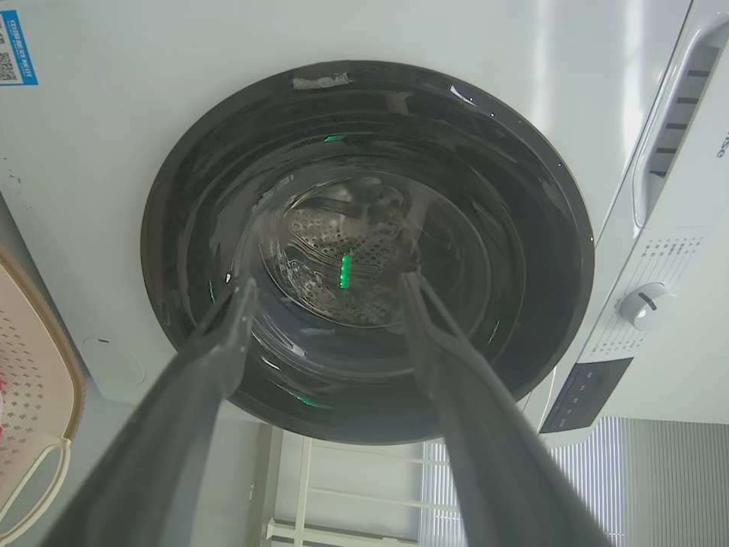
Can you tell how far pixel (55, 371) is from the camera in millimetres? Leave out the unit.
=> 412
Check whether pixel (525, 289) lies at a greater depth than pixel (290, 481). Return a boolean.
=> false
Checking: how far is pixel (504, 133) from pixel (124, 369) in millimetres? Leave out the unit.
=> 629
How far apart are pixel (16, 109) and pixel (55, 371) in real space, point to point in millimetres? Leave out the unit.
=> 308
